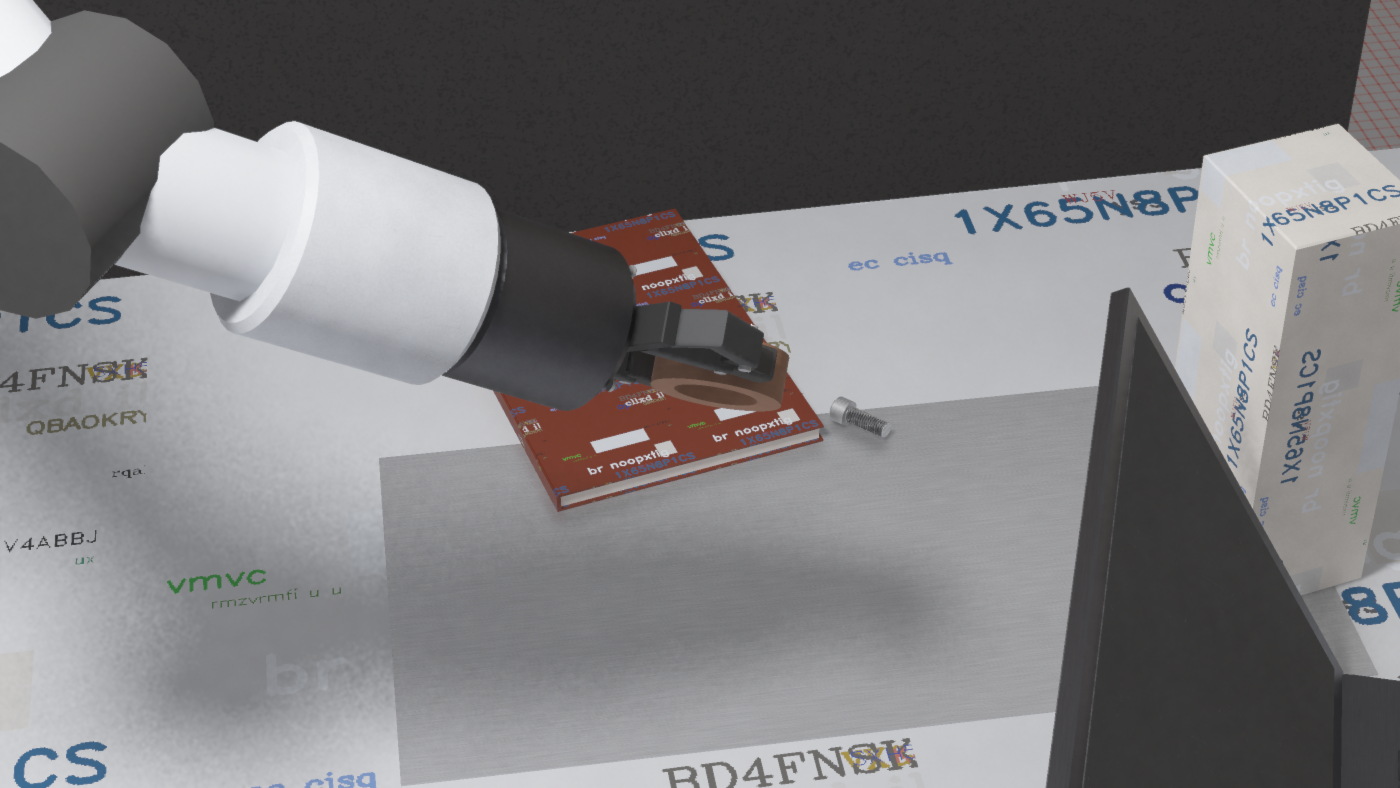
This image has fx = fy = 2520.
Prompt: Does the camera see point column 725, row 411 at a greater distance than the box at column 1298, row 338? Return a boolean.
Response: true

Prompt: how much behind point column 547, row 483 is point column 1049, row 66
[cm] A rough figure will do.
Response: 44

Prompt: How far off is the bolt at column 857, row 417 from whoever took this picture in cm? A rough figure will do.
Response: 120

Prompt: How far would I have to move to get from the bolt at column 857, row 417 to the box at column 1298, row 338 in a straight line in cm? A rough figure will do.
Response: 25

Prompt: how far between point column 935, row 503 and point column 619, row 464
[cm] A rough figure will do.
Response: 15

